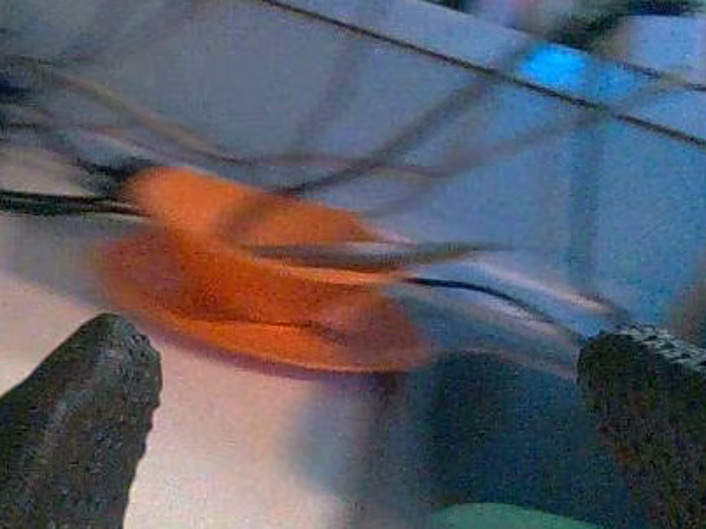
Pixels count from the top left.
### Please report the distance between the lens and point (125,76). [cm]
64.2 cm

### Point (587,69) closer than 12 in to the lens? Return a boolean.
false

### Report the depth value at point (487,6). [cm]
63.8 cm

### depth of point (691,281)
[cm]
62.4 cm

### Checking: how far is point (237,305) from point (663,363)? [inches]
14.4 in

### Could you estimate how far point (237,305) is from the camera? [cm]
43.7 cm

